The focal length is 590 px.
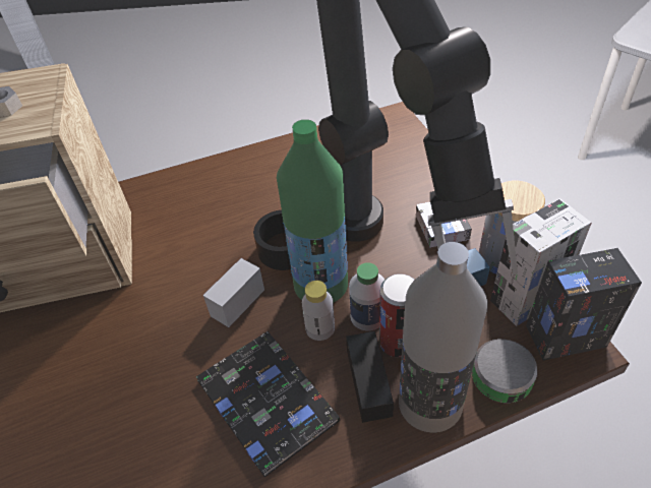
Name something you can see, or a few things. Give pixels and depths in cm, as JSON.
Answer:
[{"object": "book", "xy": [268, 402], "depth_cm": 81.2}, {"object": "bottle", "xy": [317, 311], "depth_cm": 83.5}, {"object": "nut", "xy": [1, 102], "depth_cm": 77.9}]

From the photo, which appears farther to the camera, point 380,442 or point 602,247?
point 602,247

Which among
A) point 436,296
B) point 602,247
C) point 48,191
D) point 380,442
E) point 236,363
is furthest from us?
point 602,247

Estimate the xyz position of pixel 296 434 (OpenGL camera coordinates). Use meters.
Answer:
(-0.038, -0.250, -0.778)

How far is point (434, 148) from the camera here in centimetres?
66.3

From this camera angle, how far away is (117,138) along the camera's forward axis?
7.588 feet

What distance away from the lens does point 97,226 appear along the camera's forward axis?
87.9 cm

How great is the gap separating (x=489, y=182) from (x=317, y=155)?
0.702 ft

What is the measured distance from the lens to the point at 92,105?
2476 mm

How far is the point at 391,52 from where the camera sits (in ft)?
8.63

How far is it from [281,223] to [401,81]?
1.397 ft

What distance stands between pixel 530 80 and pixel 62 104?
2077mm

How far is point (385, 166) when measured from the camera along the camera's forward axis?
1.14 m

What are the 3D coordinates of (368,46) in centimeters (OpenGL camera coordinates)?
(19.7, 89.6, -267.6)

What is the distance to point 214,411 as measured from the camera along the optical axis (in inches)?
32.34

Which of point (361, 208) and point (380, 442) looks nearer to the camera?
point (380, 442)

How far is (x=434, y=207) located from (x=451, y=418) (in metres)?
0.28

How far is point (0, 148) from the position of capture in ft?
2.48
